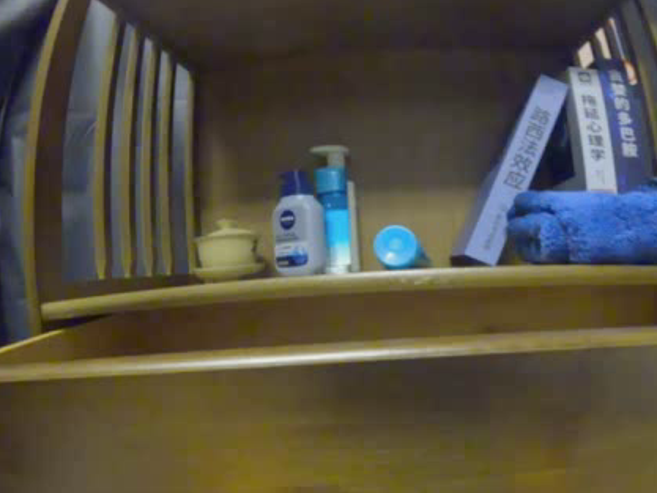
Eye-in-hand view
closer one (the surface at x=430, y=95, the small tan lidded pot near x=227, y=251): The small tan lidded pot near x=227, y=251.
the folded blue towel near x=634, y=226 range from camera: 0.291 m.
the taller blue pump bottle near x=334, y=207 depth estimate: 0.610 m.
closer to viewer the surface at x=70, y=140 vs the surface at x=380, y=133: The surface at x=380, y=133.
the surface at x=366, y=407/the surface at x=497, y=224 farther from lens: The surface at x=497, y=224.
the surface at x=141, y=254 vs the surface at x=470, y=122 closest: The surface at x=141, y=254.
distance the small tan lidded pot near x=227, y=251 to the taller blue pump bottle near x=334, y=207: 0.136 m.
